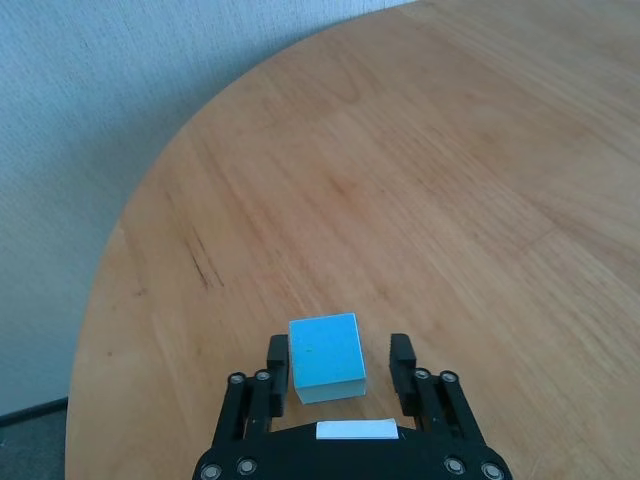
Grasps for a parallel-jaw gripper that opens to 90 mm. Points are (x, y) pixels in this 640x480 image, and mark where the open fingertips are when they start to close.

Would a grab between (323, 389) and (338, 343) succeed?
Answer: No

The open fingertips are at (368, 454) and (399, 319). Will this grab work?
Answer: No

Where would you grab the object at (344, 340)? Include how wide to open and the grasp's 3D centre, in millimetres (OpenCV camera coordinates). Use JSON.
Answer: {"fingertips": [[276, 373], [385, 357]], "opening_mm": 53, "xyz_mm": [7, 58, 188]}

